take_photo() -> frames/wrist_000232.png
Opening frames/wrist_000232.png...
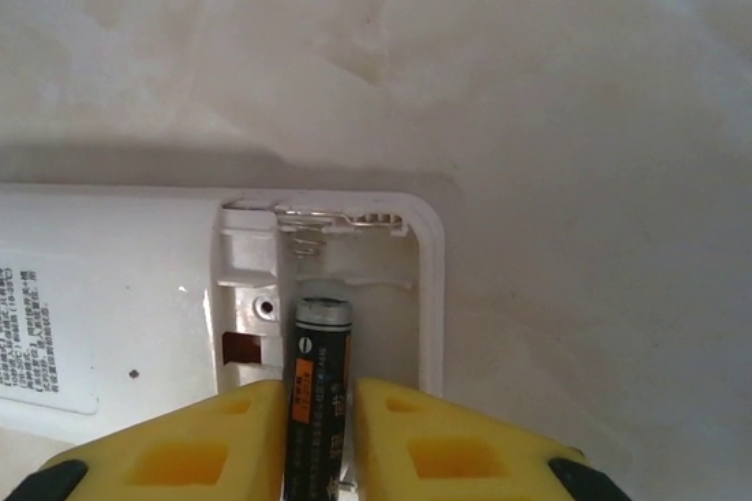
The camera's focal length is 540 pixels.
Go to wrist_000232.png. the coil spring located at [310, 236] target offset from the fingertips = 0.1 centimeters to the left, then 2.4 centimeters up, then 1.7 centimeters forward
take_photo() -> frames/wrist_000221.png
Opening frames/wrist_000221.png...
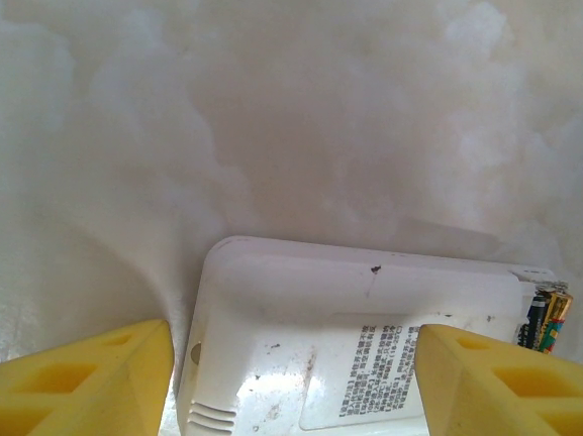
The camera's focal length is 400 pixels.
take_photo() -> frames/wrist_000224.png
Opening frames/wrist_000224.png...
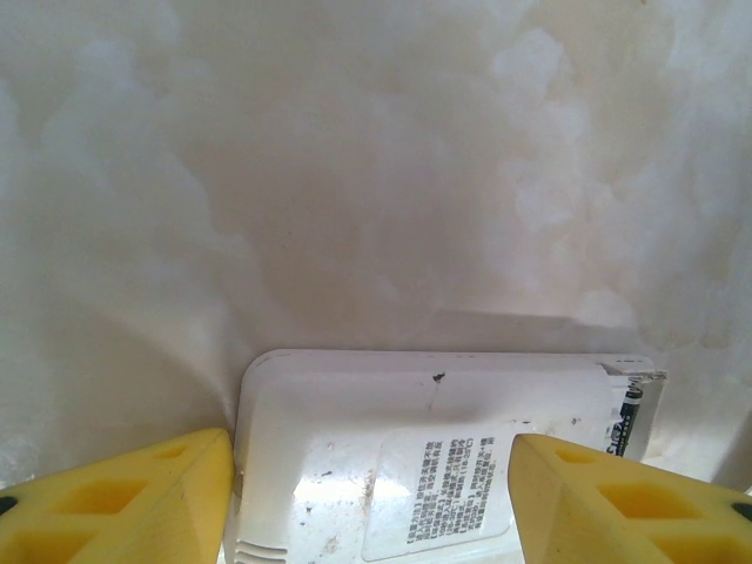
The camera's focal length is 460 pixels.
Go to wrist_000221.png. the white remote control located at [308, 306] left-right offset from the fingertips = 0.3 centimeters to the right
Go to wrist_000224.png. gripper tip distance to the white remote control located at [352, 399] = 1.3 centimeters
